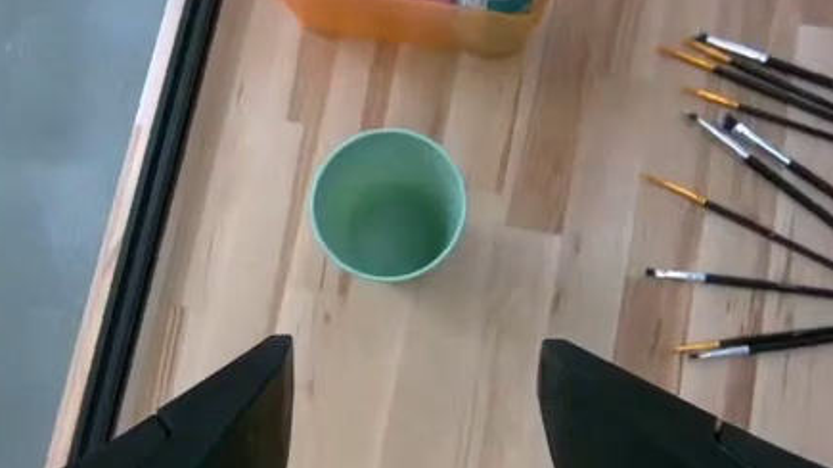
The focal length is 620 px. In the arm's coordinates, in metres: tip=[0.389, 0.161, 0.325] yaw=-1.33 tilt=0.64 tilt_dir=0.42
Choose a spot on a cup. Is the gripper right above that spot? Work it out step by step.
Cup: pixel (391, 206)
Spot straight below the gripper: (443, 430)
Error right in the picture ≈ -0.029 m
Error up in the picture ≈ 0.144 m
Picture right, in the arm's axes = (cos(yaw), sin(yaw)) = (cos(-1.33), sin(-1.33)) = (0.238, -0.971)
Picture up, in the arm's axes = (-sin(yaw), cos(yaw)) = (0.971, 0.238)
Move = error right × picture right + error up × picture up = -0.029 × (0.238, -0.971) + 0.144 × (0.971, 0.238) = (0.133, 0.062) m
Goal = tip + move = (0.389, 0.161) + (0.133, 0.062) = (0.522, 0.223) m
Length of the move = √(0.133² + 0.062²) = 0.147 m
Lined up (within 0.02 m)? 0.147 ≥ 0.02, so no
